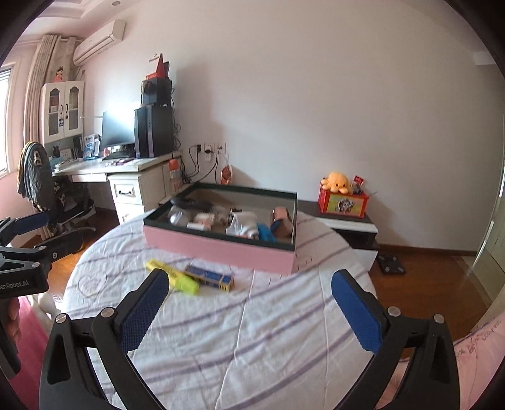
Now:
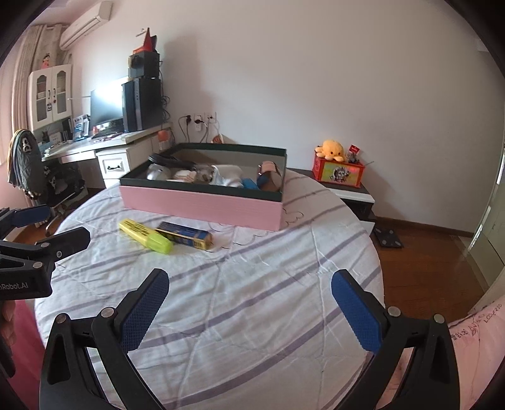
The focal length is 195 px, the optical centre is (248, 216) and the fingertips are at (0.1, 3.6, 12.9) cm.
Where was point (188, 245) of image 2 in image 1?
[213, 287]
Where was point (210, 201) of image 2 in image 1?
[230, 248]
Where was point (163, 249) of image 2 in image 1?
[191, 291]
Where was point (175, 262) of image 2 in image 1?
[203, 302]
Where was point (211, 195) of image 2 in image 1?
[231, 242]
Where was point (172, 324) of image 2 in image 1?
[205, 354]
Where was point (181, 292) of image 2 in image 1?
[210, 328]
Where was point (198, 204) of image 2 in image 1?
[219, 249]
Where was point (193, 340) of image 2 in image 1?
[225, 367]
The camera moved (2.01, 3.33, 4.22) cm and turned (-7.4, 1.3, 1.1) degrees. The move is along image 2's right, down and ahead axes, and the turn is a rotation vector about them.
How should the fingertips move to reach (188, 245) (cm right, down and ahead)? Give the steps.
Same point in image 1: (213, 287)
Lens distortion: small
Without the rotation = (213, 287) rotated by (7.4, -1.3, -1.1) degrees = (211, 261)
Parallax in x = 211 - 188 = 23 px
Pixels from centre = 211 - 248 = -37 px
Depth = (focal length * move right - pixels from centre * move ahead) / parallax = (195 * 2.01 - (-37) * 4.22) / 23 = (391.95 - (-156.14)) / 23 = 548.09 / 23 = 23.8 cm
Right of the camera ~ -7.7 cm
Down from the camera ~ 3.7 cm
From the fingertips = (right, down, depth) - fingertips = (-7.7, 3.7, 23.8) - (0.1, 3.6, 12.9) = (-7.8, 0.1, 10.9) cm
Would closing now pinch that exact spot? no
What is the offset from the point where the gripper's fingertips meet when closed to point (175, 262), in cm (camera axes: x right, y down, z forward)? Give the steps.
Same point in image 1: (203, 302)
Lens distortion: small
Without the rotation = (203, 302) rotated by (7.4, -1.3, -1.1) degrees = (202, 275)
Parallax in x = 202 - 175 = 27 px
Pixels from centre = 202 - 248 = -46 px
Depth = (focal length * move right - pixels from centre * move ahead) / parallax = (195 * 2.01 - (-46) * 4.22) / 27 = (391.95 - (-194.12)) / 27 = 586.07 / 27 = 21.7 cm
Right of the camera ~ -8.8 cm
Down from the camera ~ 5.6 cm
From the fingertips = (right, down, depth) - fingertips = (-8.8, 5.6, 21.7) - (0.1, 3.6, 12.9) = (-8.9, 2.0, 8.8) cm
Would closing now pinch that exact spot? no
